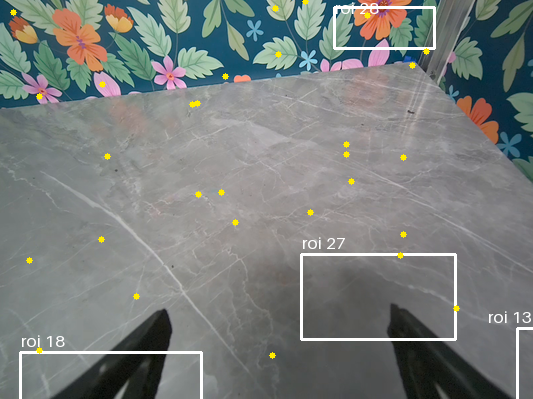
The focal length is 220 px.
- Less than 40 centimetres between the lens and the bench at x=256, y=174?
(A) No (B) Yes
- (B)
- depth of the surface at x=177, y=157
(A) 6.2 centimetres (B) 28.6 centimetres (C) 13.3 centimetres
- (B)
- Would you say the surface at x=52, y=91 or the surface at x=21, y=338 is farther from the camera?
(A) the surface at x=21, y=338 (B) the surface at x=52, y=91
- (B)
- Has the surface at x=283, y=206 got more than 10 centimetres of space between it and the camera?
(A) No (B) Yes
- (B)
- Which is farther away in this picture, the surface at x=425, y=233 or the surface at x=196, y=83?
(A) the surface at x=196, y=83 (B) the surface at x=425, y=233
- (A)
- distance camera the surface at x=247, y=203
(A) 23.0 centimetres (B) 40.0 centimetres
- (A)
